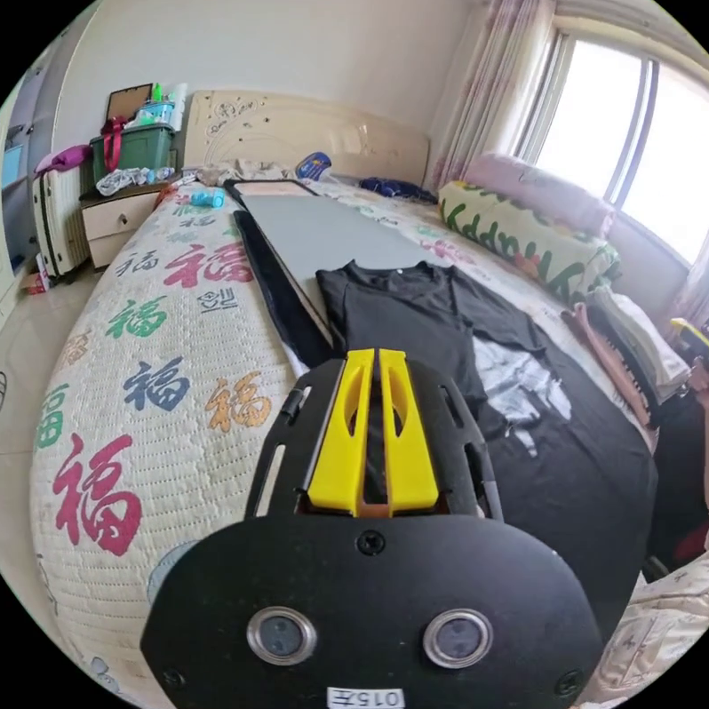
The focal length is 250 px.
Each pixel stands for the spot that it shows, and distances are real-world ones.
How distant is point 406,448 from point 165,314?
494mm

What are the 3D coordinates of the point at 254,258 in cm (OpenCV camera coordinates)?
(-25.1, -23.5, 56.6)

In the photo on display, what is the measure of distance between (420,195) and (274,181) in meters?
1.44

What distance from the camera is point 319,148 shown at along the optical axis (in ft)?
6.01

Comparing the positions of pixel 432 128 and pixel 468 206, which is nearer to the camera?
pixel 468 206

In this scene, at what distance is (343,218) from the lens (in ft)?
3.29

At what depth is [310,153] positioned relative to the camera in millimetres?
1819

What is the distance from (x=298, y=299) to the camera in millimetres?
466

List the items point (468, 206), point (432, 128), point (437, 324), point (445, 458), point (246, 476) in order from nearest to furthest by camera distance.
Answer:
point (445, 458) < point (246, 476) < point (437, 324) < point (468, 206) < point (432, 128)

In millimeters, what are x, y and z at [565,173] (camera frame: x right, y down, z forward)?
(1852, -1624, 1336)

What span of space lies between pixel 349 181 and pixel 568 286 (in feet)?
6.91

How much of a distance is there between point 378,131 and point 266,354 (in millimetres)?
2834

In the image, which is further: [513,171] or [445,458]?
[513,171]

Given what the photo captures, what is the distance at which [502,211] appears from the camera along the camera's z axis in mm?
1157

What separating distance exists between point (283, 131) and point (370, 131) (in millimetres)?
907

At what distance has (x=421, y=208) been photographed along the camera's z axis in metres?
1.87

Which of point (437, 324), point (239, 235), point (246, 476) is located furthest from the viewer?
point (239, 235)

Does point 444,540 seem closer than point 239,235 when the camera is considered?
Yes

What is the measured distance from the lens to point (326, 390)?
96mm

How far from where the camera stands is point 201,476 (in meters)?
0.22

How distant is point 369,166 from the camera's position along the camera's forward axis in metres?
2.14

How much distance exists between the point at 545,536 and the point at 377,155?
3.00 m

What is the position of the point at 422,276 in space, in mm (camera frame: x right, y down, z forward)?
(185, -213, 646)
